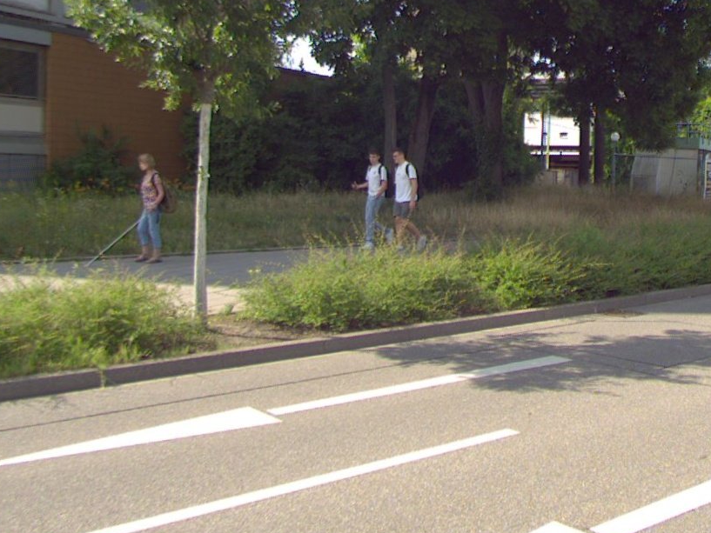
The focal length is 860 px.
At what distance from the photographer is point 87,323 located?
750 cm

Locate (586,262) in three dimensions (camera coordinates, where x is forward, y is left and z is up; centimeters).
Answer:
(1043, -287, 4)

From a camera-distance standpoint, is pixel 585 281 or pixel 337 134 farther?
pixel 337 134

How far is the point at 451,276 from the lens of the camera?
31.5 ft

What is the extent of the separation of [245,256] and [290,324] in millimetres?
5323

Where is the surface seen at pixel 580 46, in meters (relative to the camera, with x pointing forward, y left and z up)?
(20.13, -5.45, 5.11)

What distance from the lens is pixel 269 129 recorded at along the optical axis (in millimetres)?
27668

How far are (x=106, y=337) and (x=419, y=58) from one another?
11611mm

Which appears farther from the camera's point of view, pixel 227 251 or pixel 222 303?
pixel 227 251

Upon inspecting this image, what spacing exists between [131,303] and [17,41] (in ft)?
60.7

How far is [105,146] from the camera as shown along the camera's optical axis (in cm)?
2614

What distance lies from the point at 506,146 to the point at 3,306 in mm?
26019

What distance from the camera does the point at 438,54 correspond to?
733 inches

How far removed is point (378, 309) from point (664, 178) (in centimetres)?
2582

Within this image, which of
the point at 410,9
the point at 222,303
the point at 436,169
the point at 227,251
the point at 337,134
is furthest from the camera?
the point at 436,169

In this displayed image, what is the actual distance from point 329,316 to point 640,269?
15.0 feet

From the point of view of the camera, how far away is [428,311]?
928 centimetres

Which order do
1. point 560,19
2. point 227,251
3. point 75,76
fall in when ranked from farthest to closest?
point 75,76 → point 560,19 → point 227,251

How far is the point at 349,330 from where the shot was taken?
8434mm

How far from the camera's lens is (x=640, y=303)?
1083 centimetres

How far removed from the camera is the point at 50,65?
24570mm

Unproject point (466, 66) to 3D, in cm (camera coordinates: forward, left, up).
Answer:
(2047, -268, 464)

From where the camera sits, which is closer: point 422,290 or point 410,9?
point 422,290
